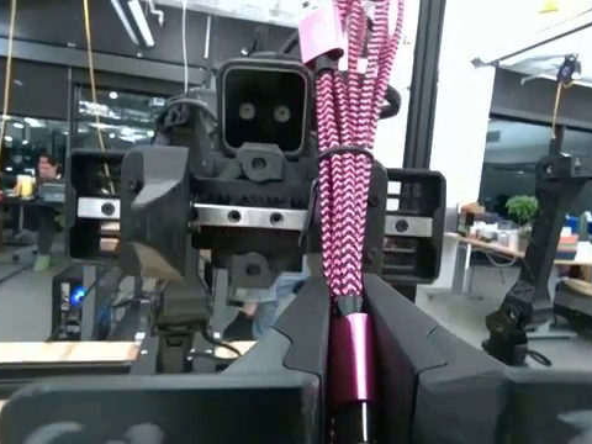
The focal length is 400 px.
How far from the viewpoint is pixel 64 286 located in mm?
2421

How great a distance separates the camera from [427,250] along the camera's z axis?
200mm

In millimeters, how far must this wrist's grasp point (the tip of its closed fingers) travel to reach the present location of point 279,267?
111

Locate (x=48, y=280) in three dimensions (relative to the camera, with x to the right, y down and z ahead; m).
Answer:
(-2.290, 0.543, 3.703)

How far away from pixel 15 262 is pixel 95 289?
9.778ft

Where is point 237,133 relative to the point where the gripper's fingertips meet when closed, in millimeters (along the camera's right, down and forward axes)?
(-44, -68, 111)

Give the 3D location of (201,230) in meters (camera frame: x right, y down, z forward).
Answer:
(-0.050, 0.004, 0.211)

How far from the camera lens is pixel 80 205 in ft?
0.66

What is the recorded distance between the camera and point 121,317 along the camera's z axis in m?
2.36

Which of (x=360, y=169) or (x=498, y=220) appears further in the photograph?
(x=498, y=220)

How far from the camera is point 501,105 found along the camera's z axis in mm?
4958

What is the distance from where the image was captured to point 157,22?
4.19 metres

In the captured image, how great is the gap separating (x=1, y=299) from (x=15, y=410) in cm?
390.4

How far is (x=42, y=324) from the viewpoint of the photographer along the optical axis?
2730mm

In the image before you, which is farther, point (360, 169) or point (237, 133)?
point (237, 133)

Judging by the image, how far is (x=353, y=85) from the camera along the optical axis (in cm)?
11.4

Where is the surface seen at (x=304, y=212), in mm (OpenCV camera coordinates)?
(4, -5, 206)

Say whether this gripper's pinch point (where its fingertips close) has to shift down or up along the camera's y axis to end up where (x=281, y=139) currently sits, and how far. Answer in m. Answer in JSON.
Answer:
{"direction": "up", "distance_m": 0.066}

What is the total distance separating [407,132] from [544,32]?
133.32 inches

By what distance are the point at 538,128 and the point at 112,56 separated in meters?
5.14

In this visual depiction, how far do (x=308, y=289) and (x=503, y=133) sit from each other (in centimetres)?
566.0

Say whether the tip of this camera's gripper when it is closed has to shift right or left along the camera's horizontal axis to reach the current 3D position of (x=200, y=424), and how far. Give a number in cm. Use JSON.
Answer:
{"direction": "left", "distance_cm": 2.1}

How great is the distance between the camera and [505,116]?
4.99 m

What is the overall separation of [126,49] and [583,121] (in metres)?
5.69

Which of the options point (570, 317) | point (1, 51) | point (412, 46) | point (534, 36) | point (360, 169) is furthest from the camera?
point (1, 51)

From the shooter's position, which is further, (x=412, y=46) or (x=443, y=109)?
(x=443, y=109)

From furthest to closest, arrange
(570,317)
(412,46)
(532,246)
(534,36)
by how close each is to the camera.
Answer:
(570,317), (534,36), (532,246), (412,46)
